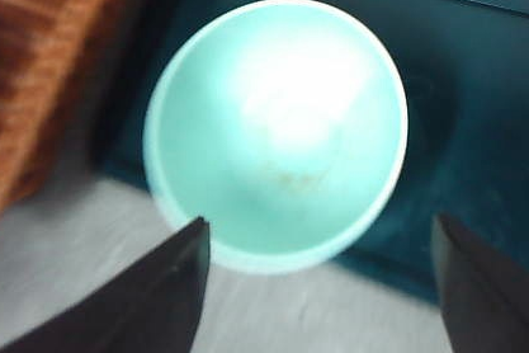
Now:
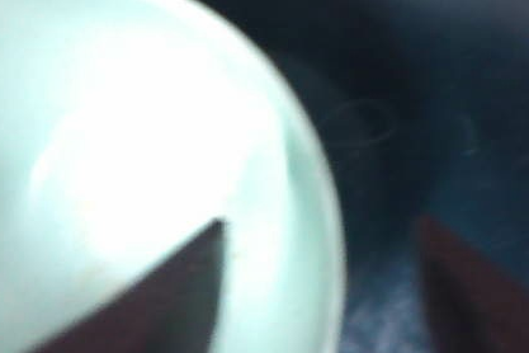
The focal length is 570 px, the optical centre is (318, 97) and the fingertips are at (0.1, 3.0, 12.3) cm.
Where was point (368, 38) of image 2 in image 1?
[418, 45]
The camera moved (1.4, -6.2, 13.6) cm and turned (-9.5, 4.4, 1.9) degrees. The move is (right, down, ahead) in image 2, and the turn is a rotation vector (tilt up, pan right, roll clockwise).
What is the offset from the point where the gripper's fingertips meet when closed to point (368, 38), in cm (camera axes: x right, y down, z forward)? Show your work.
Same point in image 1: (418, 45)
Lens distortion: small
Corrected for the turn = (418, 45) rotated by (9.5, -4.4, -1.9) degrees = (372, -54)
Shift in y = -54 - 38 = -92 px
Pixels from centre = -54 - 97 = -151 px
Depth = (focal length * move down - pixels from centre * move ahead) / shift = (570 * (-6.2) - (-151) * 13.6) / (-92) = (-3534 - (-2053.6)) / (-92) = -1480.4 / (-92) = 16.1 cm
Right of the camera = (x - centre x) * depth / focal length = (368 - 318) * 16.1 / 570 = 1.4 cm
Down from the camera = (y - centre y) * depth / focal length = (38 - 97) * 16.1 / 570 = -1.7 cm
From the fingertips = (right, down, depth) - fingertips = (1.4, -1.7, 16.1) - (0.1, 3.0, 12.3) = (1.3, -4.7, 3.8) cm
If I closed now, would that point be between the fingertips? no
